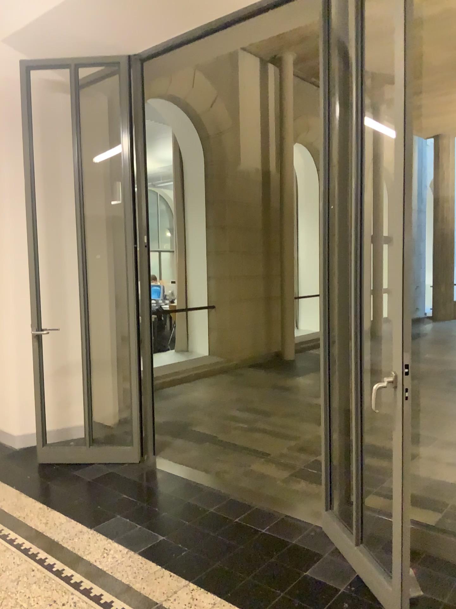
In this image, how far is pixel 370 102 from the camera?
2225mm

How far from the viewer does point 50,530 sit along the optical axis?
2.92 metres

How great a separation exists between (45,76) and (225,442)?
347cm

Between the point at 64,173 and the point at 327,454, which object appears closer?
the point at 327,454

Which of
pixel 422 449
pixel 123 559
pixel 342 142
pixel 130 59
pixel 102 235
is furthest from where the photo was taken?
pixel 102 235

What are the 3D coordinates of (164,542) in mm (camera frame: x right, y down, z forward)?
(-345, 1335, 2762)

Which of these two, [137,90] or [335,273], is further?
[137,90]

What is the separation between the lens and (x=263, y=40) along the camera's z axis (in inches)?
141

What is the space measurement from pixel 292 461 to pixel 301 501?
66 cm

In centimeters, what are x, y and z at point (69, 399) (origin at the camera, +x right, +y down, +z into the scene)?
(-142, 91, 453)

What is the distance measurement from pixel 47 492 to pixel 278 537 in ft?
5.27

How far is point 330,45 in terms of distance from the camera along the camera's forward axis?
2582 mm

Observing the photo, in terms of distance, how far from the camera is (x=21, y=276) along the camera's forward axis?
14.2 ft

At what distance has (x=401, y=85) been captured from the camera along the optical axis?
2.01 metres

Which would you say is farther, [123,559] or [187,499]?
[187,499]

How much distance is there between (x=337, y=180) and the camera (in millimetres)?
2883

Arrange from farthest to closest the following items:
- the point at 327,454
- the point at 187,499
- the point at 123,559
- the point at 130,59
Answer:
the point at 130,59
the point at 187,499
the point at 327,454
the point at 123,559

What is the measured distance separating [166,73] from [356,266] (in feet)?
8.02

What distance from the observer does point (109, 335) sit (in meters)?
4.72

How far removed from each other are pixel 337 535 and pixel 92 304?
9.52 feet

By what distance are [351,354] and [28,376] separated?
2944mm

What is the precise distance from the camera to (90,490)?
11.2 feet

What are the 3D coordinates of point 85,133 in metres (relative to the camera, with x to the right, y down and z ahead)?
(-1.26, -1.46, 4.50)
